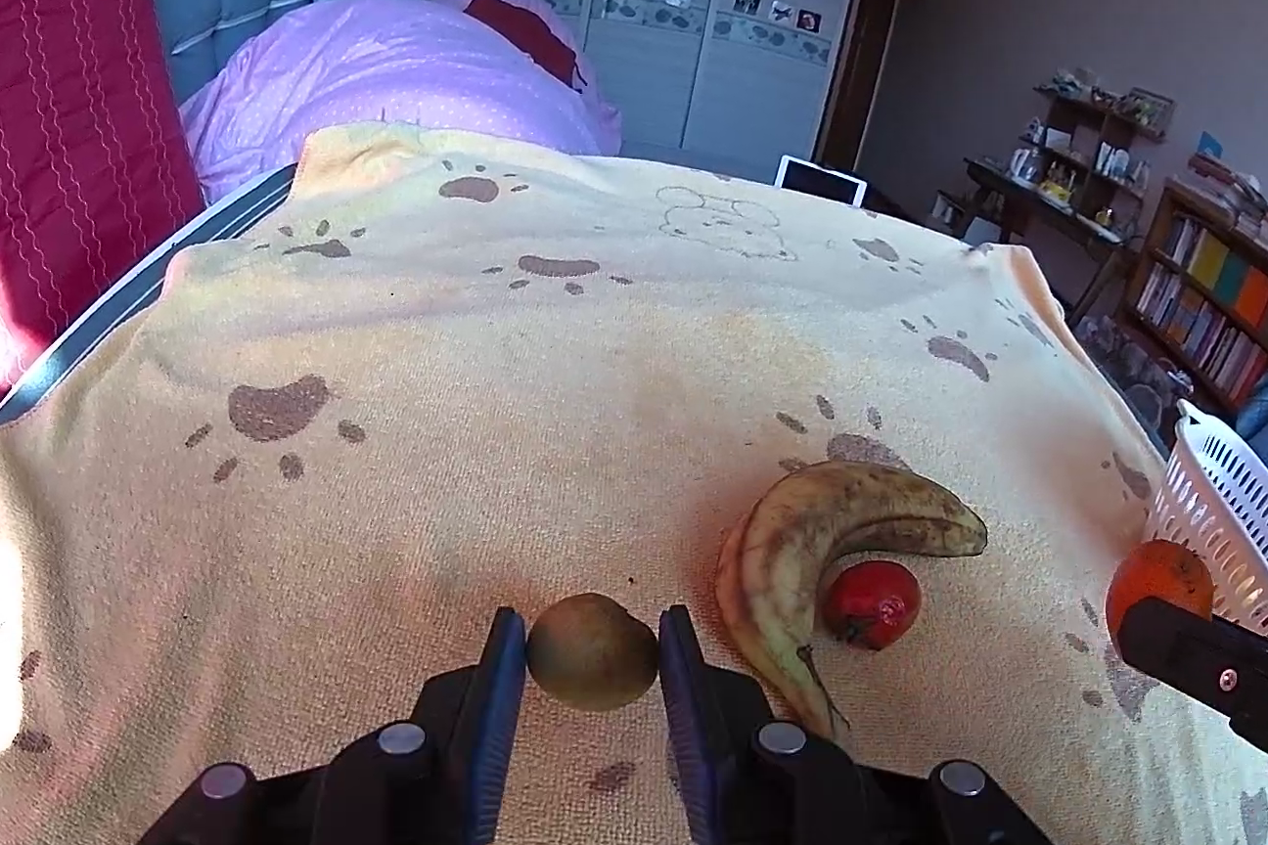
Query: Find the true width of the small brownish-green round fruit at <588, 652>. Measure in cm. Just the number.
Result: 2.8
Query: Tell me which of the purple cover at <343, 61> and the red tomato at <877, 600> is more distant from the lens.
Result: purple cover
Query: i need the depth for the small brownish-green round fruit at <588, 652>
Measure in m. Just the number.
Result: 0.120
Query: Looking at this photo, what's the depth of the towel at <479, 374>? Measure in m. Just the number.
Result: 0.231
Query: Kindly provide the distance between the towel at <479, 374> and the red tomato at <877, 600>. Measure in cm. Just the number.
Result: 16.4
